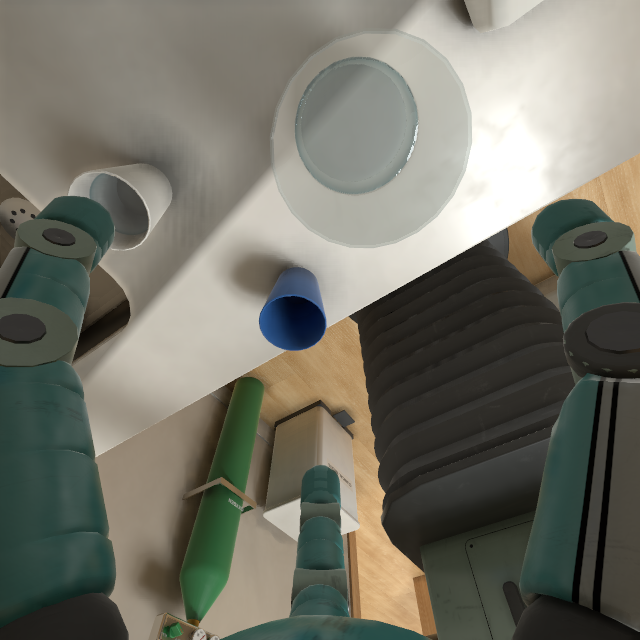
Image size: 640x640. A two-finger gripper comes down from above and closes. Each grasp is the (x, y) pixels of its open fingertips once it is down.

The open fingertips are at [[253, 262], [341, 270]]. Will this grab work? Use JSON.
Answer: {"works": false, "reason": "slips"}

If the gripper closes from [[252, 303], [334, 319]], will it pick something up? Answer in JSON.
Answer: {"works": true}

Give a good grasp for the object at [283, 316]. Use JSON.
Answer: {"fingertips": [[252, 301], [336, 312]]}

